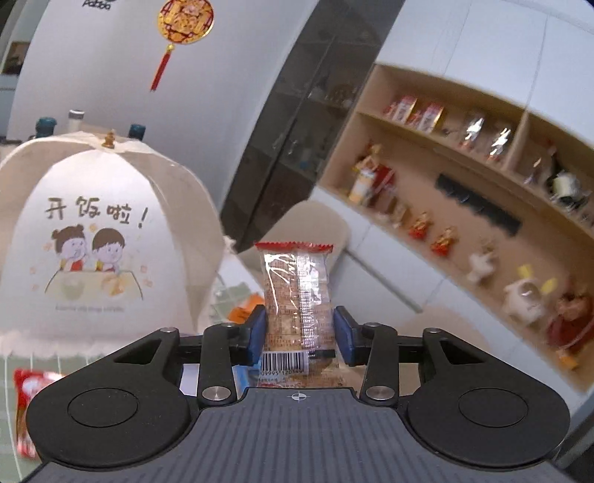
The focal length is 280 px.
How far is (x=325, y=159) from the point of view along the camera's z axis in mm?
1518

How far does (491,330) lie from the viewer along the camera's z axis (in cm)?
78.4

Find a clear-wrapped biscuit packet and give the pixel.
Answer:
[297, 290]

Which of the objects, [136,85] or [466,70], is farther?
[136,85]

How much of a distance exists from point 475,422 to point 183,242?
1.527ft

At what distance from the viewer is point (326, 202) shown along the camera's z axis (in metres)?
1.46

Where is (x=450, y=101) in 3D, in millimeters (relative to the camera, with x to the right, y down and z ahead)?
(812, -760, 1173)

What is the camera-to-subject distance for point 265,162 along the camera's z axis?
1907mm

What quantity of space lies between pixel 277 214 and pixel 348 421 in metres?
1.75

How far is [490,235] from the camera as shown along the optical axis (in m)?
1.06

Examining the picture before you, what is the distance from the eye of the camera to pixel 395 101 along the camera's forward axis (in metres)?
1.43

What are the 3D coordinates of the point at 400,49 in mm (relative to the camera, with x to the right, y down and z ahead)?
(576, -1105, 1208)

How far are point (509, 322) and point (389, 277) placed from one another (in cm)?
56.1

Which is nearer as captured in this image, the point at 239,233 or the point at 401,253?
the point at 401,253

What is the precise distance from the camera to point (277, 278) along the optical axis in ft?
0.48

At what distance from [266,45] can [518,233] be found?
80.23 inches

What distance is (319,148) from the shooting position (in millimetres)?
1608

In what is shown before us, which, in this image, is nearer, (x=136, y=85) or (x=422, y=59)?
(x=422, y=59)
